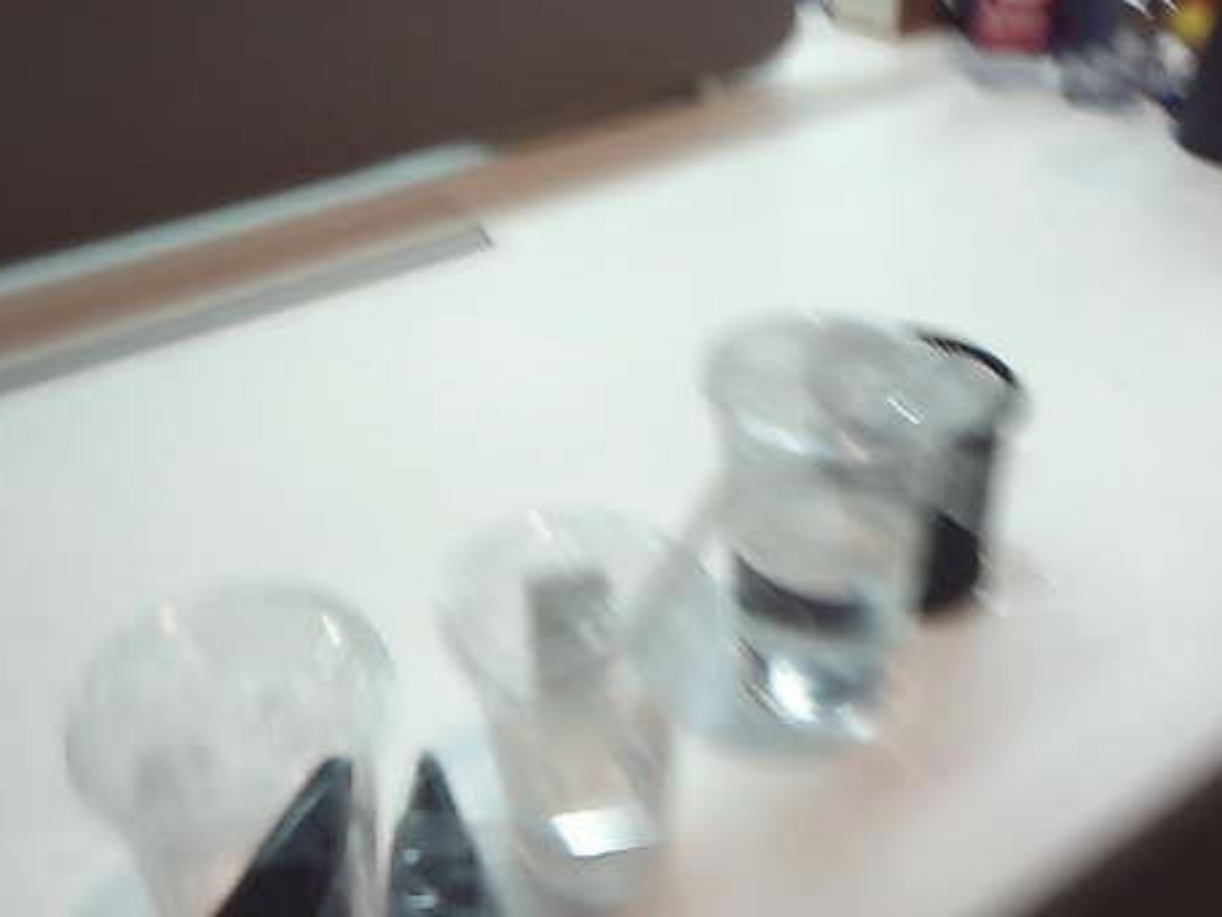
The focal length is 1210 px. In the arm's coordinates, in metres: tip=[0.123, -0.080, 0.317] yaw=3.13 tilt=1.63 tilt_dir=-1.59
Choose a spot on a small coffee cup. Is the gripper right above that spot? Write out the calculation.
Small coffee cup: at (561, 746)
Spot straight below the gripper: below the image
Error right in the image ~ 0.007 m
Error up in the image ~ 0.227 m
Image right, in the arm's axes = (cos(yaw), sin(yaw)) = (cos(3.13), sin(3.13)) = (-1.000, 0.012)
Image up, in the arm's axes = (-sin(yaw), cos(yaw)) = (-0.012, -1.000)
Move = error right * image right + error up * image up = 0.007 * (-1.000, 0.012) + 0.227 * (-0.012, -1.000) = (-0.010, -0.227) m
Target = tip + move = (0.123, -0.080) + (-0.010, -0.227) = (0.113, -0.307) m
Length of the move = sqrt((-0.010)**2 + (-0.227)**2) = 0.227 m
Lined up (within 0.02 m)? 0.227 >= 0.02, so no
